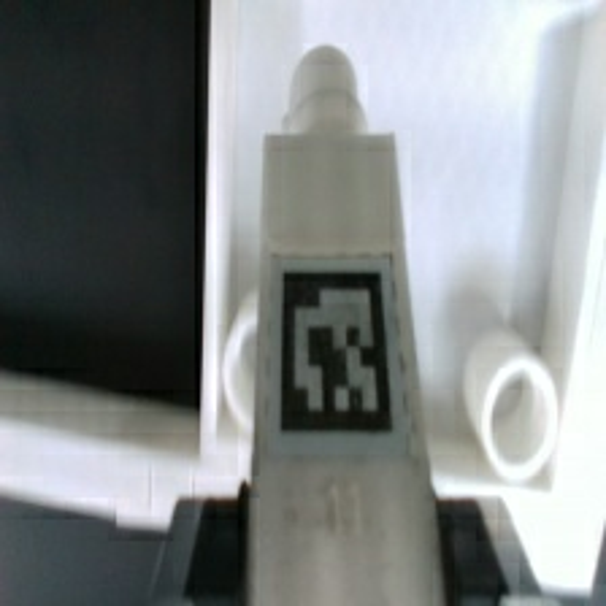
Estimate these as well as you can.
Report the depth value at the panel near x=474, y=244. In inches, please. I'd say 8.1 inches.
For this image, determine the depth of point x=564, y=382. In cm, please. The depth is 18.7 centimeters.
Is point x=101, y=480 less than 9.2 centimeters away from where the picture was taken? Nope.
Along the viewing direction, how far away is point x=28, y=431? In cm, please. 20.5 centimeters.
